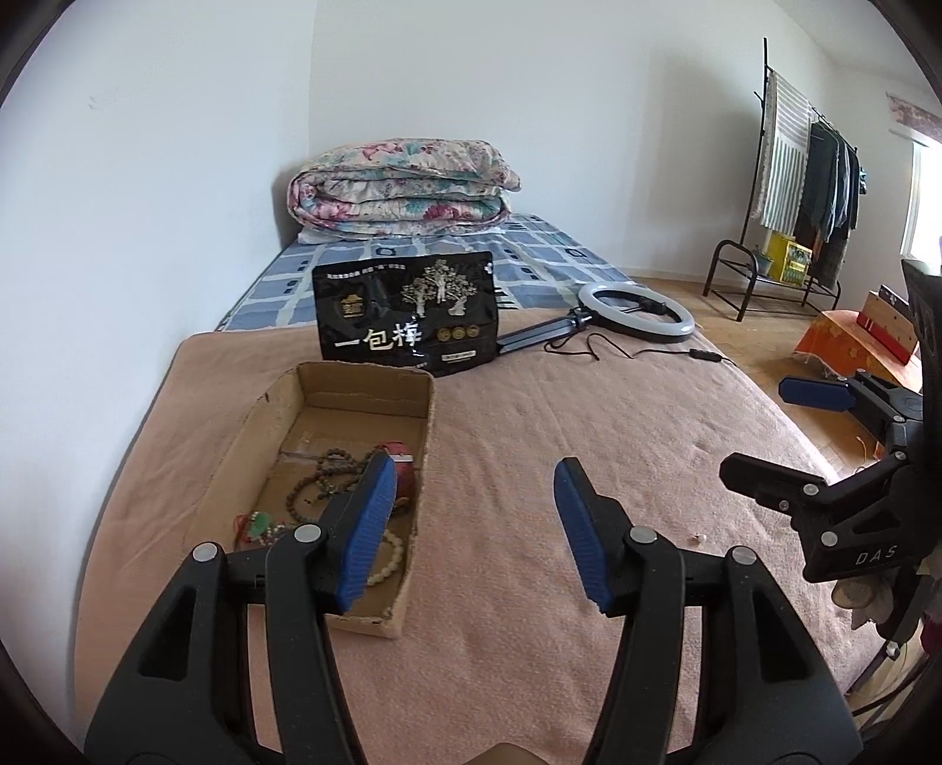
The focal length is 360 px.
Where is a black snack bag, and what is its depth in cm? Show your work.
Pixel: (427, 312)
Endpoints: (317, 322), (497, 311)
Size in pixels = √((497 - 317)² + (322 - 311)²) = 180 px
Physical size ≈ 22.9 cm
Depth = focal length × physical size / size in pixels = 360 × 22.9 / 180 = 45.8 cm
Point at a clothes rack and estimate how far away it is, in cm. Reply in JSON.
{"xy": [747, 269], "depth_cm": 153.5}
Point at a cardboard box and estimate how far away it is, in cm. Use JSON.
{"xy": [318, 407], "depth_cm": 39.8}
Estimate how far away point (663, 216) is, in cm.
169.1
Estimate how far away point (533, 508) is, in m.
0.312
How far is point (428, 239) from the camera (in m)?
1.080
